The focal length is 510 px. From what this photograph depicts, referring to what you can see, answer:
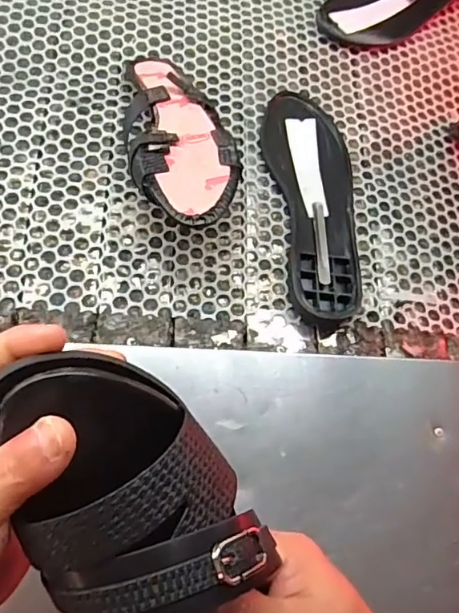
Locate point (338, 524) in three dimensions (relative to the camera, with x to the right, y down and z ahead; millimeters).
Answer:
(84, 168, 397)

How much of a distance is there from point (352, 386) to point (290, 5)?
44.4cm

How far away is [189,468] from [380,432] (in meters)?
0.25

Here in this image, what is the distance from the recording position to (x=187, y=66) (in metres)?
0.54

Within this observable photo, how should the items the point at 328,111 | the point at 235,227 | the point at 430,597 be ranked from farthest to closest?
the point at 328,111, the point at 235,227, the point at 430,597

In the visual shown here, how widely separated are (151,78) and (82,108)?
7.5cm

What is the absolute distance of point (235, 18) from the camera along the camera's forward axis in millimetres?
563

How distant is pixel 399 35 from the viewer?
0.60 m

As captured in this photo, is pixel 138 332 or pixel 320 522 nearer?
pixel 320 522

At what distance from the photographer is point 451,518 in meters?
0.41

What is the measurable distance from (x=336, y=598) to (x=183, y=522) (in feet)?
0.38

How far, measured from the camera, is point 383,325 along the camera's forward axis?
480 mm

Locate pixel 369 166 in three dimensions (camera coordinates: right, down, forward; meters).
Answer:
(0.148, -0.148, 0.541)

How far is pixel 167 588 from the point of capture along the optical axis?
205 mm

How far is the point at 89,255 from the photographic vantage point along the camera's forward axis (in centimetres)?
45.5

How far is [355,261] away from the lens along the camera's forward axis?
480 mm

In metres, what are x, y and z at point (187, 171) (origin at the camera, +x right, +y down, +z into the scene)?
(-0.034, -0.110, 0.414)

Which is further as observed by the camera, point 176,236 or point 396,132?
point 396,132

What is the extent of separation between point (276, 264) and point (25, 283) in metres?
0.23

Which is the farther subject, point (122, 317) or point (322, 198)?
point (322, 198)

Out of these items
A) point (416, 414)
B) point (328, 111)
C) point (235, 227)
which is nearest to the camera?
point (416, 414)

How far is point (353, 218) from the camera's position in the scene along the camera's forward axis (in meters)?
0.50

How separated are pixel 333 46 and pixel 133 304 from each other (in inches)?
14.97
